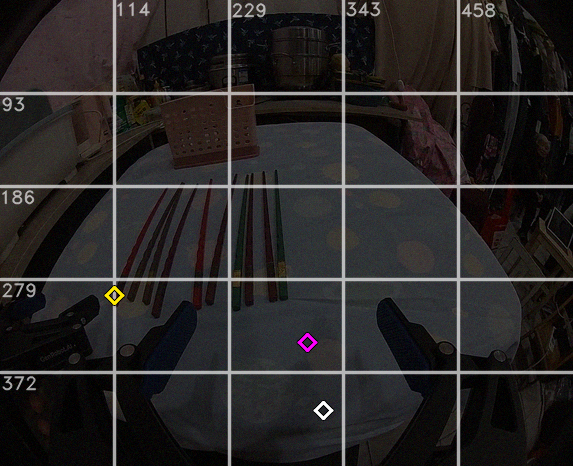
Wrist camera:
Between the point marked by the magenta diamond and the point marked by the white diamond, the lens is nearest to the point marked by the white diamond.
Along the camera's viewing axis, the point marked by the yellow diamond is 18.4 centimetres out.
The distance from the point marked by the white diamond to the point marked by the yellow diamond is 23.3 centimetres.
